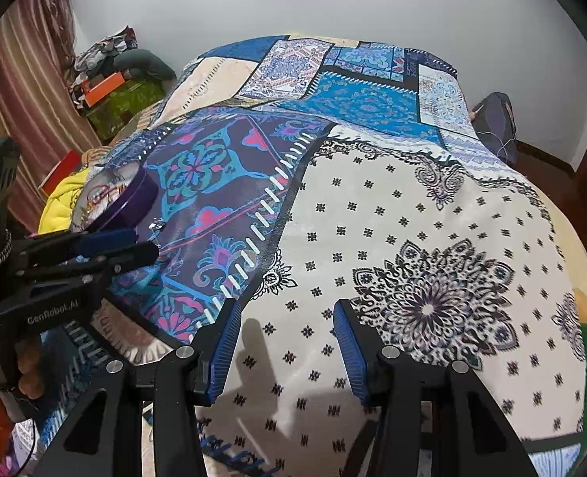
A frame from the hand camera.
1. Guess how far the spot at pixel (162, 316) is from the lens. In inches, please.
Approximately 5.6 inches
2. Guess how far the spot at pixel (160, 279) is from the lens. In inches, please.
Approximately 6.4 inches
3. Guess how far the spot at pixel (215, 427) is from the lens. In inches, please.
Approximately 3.9 inches
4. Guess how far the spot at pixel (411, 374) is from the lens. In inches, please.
Approximately 2.4 inches
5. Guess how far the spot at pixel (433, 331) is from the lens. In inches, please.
Approximately 3.9 inches
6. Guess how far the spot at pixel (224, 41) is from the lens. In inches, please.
Approximately 41.7 inches
